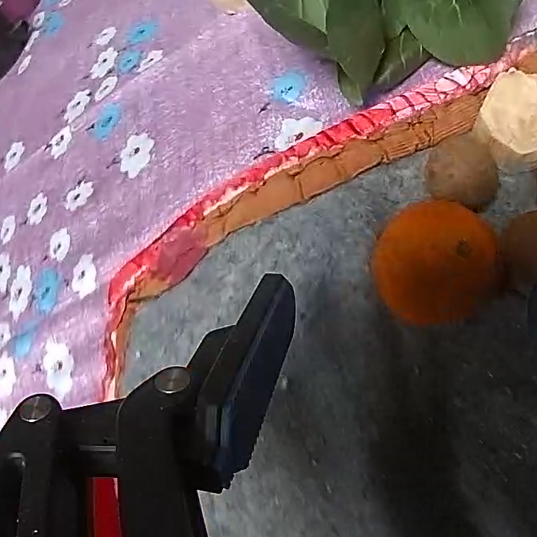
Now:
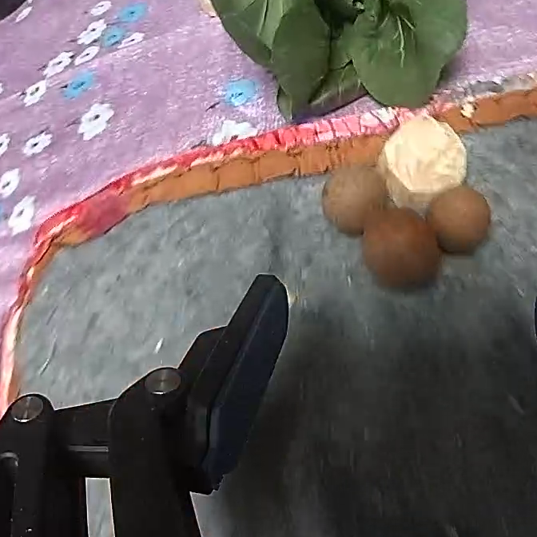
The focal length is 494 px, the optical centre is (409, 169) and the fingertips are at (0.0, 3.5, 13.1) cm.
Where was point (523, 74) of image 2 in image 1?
out of view
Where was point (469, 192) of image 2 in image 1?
out of view
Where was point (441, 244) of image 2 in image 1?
out of view
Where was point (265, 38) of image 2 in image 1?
[313, 21]
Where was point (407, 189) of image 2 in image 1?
[515, 153]
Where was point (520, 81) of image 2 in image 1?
out of view
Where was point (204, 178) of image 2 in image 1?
[285, 189]
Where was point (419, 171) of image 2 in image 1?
[523, 131]
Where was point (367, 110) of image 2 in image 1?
[438, 75]
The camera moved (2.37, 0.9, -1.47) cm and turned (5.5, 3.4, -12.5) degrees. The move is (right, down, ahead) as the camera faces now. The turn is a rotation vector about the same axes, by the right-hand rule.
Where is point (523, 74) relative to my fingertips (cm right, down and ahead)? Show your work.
Match in image 1: out of view, so can't triangulate
Estimated depth ≈ 21.4 cm
Right of the camera ≈ 5.1 cm
Down from the camera ≈ -4.3 cm
From the fingertips = (right, down, depth) - fingertips = (5.1, -4.3, 21.4) - (0.0, 3.5, 13.1) = (5.1, -7.8, 8.3) cm
Would the fingertips close on that exact spot? no
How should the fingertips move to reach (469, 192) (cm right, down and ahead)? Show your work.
Match in image 1: out of view, so can't triangulate
Estimated depth ≈ 16.1 cm
Right of the camera = (x - centre x) * depth / focal length = (469 - 409) * 16.1 / 494 = 2.0 cm
Down from the camera = (y - centre y) * depth / focal length = (192 - 169) * 16.1 / 494 = 0.7 cm
From the fingertips = (right, down, depth) - fingertips = (2.0, 0.7, 16.1) - (0.0, 3.5, 13.1) = (2.0, -2.8, 3.0) cm
Would the fingertips close on that exact spot? no
